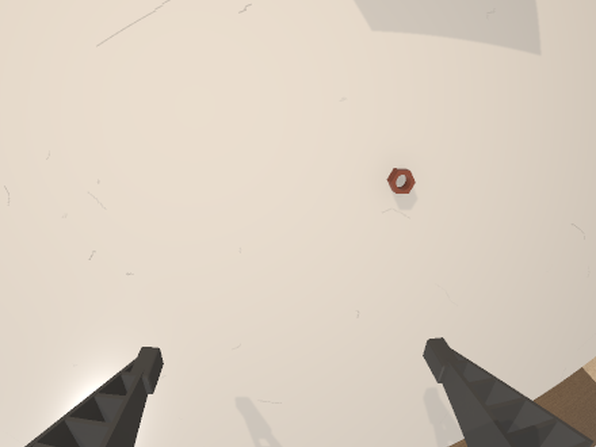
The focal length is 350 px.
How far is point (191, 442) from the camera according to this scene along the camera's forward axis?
182 millimetres

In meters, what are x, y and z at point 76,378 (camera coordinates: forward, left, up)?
(0.155, 0.125, -0.086)

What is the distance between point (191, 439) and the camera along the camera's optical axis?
0.594ft

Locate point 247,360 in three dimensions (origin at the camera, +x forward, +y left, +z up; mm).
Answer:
(163, 25, -68)

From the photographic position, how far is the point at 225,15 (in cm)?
11.2

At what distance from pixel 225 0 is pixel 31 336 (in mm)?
188

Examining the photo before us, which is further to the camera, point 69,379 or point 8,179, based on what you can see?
point 69,379

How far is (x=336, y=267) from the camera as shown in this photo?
15.2cm

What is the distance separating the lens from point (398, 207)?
0.15 metres

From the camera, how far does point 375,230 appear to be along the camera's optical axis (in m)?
0.15

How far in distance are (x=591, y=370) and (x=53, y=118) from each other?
5.091 ft

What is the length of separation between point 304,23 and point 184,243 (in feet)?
0.33

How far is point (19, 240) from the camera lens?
0.413 ft

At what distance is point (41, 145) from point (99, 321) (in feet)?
0.29

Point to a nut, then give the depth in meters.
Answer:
(394, 178), 0.136 meters

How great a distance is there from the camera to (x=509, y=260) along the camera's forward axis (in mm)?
165
